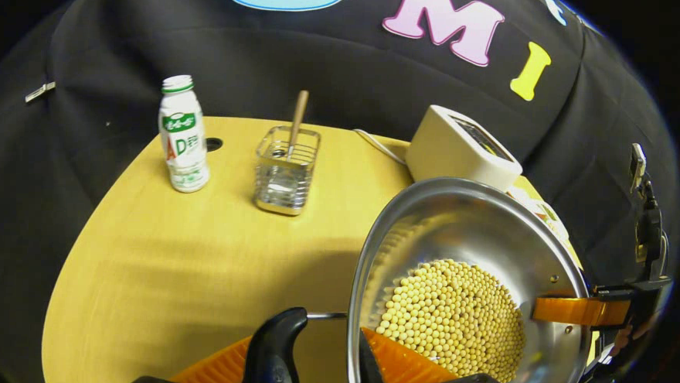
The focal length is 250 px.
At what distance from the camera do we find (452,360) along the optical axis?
141 millimetres

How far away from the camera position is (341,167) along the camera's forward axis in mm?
493

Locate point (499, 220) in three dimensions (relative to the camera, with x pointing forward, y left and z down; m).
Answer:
(0.220, -0.167, 0.028)

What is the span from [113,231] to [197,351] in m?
0.23

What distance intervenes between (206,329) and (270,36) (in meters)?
0.68

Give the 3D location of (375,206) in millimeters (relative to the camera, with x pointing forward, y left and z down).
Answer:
(425, -61, 28)

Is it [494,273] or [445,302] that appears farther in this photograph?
[494,273]

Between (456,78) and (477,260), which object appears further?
(456,78)

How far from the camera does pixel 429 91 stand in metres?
0.67

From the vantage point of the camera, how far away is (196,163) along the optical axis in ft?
1.07

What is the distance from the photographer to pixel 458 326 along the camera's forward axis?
0.555 ft

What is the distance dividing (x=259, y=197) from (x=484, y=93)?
0.79 m

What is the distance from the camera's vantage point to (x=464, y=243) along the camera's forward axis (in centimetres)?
22.9

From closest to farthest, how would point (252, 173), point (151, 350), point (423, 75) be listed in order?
1. point (151, 350)
2. point (252, 173)
3. point (423, 75)

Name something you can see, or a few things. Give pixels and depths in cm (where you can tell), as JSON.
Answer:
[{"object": "wire basket", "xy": [286, 170]}, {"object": "black side handle", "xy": [274, 379], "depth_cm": 6.9}, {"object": "milk bottle", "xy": [183, 135], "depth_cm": 28.3}, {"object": "steel pot", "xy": [475, 224], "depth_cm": 22.4}]

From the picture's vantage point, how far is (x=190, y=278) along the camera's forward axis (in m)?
0.24

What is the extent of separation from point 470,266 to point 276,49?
0.65 meters

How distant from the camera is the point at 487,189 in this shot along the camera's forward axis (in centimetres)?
21.2
